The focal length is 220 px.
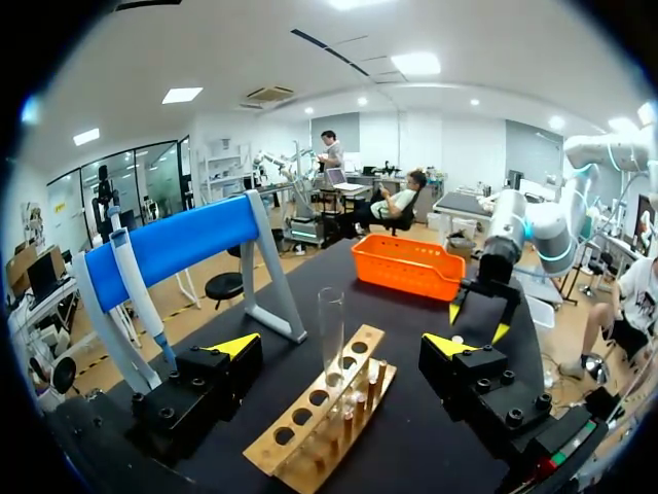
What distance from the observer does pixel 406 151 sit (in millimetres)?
4545

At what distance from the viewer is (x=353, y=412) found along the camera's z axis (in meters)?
0.234

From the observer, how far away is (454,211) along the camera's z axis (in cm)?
153.4

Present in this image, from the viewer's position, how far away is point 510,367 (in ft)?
0.893

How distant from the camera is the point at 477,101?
269.9 cm

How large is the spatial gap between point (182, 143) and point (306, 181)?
13.170 feet

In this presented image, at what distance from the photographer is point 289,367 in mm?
329

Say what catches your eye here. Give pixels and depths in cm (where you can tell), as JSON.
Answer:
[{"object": "clear test tube", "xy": [331, 327]}, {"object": "blue stand", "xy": [176, 248], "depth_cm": 21.5}, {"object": "pipette", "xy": [139, 298]}, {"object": "wooden rack", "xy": [320, 413], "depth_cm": 18.1}, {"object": "orange bin", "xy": [406, 266], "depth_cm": 49.1}]

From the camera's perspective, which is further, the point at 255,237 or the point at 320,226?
the point at 320,226

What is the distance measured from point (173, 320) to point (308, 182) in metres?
2.437

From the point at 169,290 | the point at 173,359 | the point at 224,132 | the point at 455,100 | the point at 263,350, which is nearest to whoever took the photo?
the point at 173,359

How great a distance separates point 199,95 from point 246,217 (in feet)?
13.115

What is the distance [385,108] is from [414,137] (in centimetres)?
104.9

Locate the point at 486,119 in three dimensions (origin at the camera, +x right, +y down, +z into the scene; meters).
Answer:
(3.355, -3.128, 3.373)

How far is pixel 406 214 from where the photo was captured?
229.9 centimetres

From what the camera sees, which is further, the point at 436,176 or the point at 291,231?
the point at 436,176

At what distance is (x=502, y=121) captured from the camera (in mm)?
3188

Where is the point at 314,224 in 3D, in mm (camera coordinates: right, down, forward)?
(-312, -402, 2676)
